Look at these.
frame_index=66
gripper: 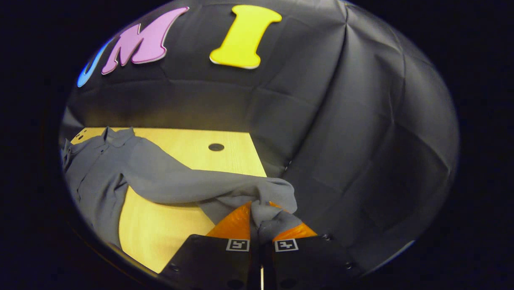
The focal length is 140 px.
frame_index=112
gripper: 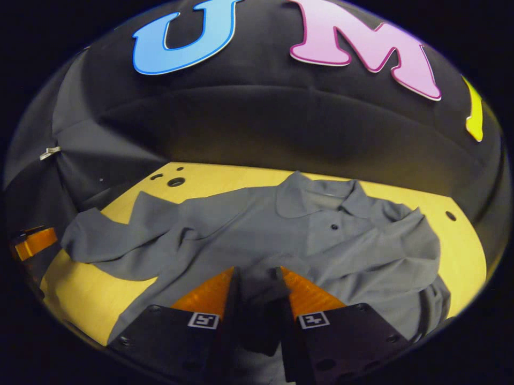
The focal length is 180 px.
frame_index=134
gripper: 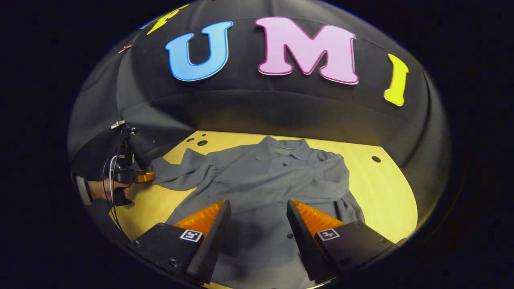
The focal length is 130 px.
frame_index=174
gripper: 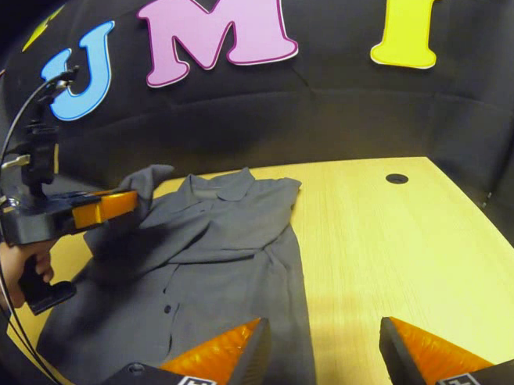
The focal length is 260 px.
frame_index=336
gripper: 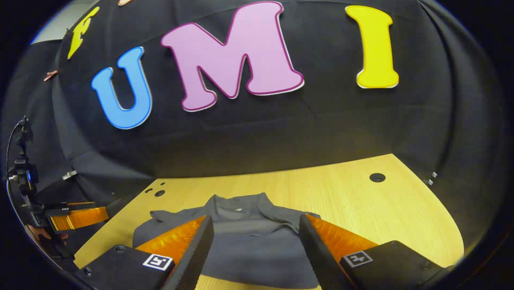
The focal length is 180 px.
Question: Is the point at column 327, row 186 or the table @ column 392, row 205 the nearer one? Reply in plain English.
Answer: The table @ column 392, row 205, I think.

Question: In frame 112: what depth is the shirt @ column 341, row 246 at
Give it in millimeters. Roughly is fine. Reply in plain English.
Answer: The camera is 226 millimetres from the shirt @ column 341, row 246.

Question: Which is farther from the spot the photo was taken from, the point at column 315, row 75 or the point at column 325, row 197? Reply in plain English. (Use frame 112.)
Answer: The more distant is the point at column 325, row 197.

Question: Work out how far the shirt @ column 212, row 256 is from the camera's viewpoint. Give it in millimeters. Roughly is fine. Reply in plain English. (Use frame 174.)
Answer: Roughly 373 millimetres.

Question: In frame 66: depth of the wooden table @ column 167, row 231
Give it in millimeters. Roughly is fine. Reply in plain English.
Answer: I'd say 141 millimetres.

